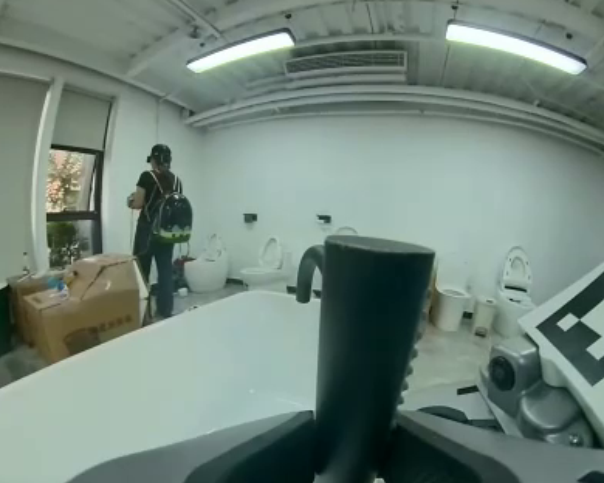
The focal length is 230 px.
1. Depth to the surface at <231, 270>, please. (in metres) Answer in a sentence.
The distance between the lens and the surface at <231, 270> is 4.470 m.
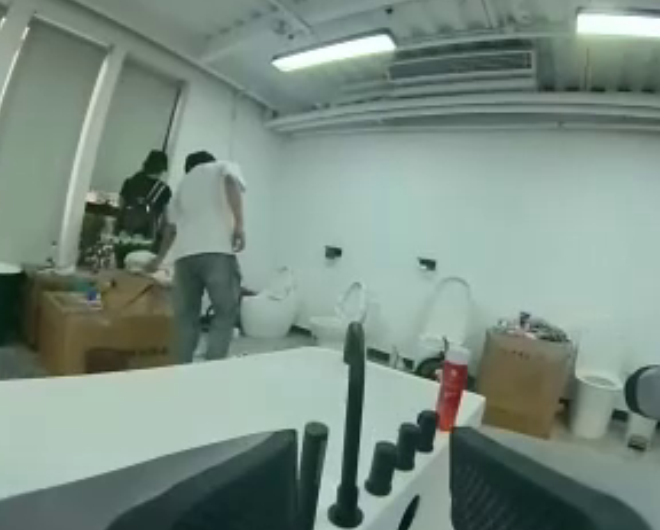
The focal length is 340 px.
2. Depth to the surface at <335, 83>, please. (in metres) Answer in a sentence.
The distance between the lens and the surface at <335, 83> is 4.327 m.
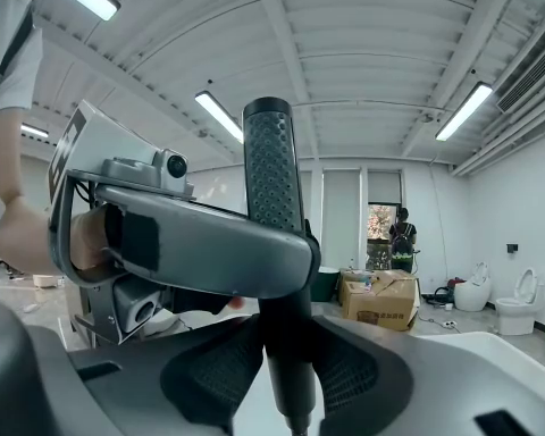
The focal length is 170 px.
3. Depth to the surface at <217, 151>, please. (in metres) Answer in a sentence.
The distance between the lens and the surface at <217, 151> is 4.103 m.
